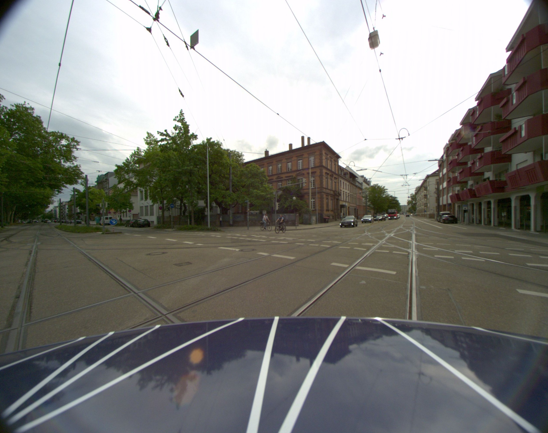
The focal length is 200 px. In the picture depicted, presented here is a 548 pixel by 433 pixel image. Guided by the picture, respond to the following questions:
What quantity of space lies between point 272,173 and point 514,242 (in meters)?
48.5

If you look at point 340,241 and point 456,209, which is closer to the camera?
point 340,241

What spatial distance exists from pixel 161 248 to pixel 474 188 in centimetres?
3438

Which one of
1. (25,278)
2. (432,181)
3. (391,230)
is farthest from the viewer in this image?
(432,181)

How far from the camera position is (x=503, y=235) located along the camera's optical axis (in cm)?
1346

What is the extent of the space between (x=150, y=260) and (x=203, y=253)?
2.00 metres

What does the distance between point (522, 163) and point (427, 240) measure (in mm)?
14363

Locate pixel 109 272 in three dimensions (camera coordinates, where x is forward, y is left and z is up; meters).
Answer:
(6.13, 5.03, -1.71)

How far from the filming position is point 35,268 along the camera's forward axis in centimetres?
684

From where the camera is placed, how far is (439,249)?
8385mm

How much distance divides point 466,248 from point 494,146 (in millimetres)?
22300

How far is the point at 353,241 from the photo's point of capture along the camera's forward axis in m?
11.0

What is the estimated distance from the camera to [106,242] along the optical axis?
532 inches

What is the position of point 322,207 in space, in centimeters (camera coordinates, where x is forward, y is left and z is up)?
(3788, -937, 174)

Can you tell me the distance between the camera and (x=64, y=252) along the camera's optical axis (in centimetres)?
1005

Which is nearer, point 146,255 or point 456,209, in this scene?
point 146,255

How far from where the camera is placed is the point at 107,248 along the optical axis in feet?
36.0

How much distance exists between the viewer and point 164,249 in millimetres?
10042

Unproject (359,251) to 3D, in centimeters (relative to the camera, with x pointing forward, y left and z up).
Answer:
(818, -358, -144)

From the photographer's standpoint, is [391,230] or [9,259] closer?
[9,259]

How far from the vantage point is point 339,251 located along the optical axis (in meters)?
8.17

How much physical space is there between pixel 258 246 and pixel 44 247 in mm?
12632

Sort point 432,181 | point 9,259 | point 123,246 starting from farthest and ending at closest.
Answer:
1. point 432,181
2. point 123,246
3. point 9,259
